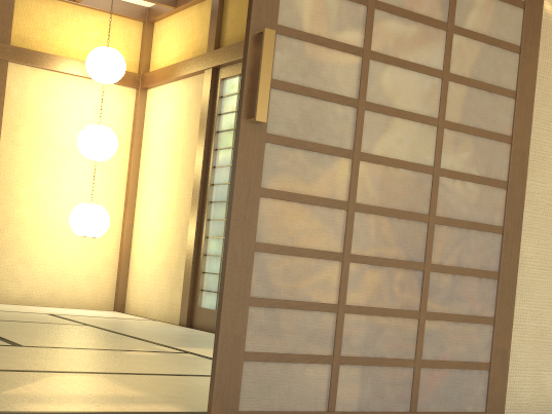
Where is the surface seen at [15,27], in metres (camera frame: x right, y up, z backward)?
(-2.39, 1.65, -8.65)

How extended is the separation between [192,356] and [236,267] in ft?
7.49

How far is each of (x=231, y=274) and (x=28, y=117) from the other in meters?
6.23

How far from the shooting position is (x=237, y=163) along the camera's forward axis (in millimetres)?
2955

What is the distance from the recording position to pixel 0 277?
8.52m

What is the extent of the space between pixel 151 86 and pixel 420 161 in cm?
603

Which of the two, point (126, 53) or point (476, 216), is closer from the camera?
point (476, 216)

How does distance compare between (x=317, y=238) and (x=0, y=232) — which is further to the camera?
(x=0, y=232)

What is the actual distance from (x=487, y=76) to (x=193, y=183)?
4.68m

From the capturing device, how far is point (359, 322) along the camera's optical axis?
321cm

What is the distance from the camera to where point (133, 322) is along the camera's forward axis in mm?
7648

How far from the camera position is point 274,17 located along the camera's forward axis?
9.95ft

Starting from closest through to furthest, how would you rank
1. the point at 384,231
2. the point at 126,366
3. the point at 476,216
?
1. the point at 384,231
2. the point at 476,216
3. the point at 126,366

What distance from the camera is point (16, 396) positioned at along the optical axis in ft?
10.3

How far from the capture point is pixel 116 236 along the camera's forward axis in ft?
29.9

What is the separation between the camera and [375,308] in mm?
3241

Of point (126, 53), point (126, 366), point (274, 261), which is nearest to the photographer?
point (274, 261)

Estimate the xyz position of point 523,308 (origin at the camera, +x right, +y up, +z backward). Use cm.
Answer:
(104, -43, -378)

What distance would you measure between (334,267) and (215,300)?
14.6 ft

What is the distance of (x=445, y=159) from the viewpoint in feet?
11.2

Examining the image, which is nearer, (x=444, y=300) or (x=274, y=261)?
(x=274, y=261)

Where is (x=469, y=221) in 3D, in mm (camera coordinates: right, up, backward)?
(743, -55, -3480)

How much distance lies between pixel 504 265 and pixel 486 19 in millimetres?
962
